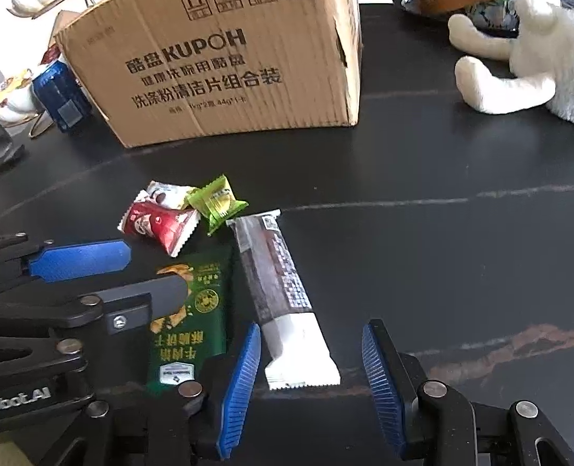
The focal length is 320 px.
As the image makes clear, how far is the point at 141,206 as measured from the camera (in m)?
0.216

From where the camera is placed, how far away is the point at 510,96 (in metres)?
0.191

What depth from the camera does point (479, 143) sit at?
0.201 metres

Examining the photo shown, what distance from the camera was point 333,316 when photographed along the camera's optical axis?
0.525ft

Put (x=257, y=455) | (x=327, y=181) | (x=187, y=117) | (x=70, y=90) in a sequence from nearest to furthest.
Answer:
1. (x=257, y=455)
2. (x=327, y=181)
3. (x=187, y=117)
4. (x=70, y=90)

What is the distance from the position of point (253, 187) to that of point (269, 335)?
113mm

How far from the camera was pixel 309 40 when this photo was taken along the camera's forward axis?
17.5cm

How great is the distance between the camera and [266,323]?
150 millimetres

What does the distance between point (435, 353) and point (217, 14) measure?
0.230 m

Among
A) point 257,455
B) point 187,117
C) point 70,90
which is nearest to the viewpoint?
point 257,455

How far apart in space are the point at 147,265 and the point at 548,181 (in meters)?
0.288

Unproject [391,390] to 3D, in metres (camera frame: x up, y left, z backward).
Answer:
(-0.043, -0.028, -0.076)

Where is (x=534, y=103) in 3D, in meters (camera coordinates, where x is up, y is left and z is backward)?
(0.108, -0.199, -0.189)

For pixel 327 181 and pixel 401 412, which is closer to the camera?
pixel 401 412

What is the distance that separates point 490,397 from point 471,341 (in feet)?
0.103

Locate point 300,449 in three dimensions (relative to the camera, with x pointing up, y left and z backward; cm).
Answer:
(-10.1, -0.5, -12.6)

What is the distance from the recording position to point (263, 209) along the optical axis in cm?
21.1

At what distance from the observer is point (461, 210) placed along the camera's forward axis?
6.88 inches

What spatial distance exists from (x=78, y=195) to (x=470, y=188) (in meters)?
0.359

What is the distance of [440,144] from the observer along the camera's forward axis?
0.208 m

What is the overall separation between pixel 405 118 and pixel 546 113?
141mm

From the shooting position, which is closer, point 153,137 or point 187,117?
point 187,117

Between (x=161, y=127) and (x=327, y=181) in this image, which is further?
(x=161, y=127)
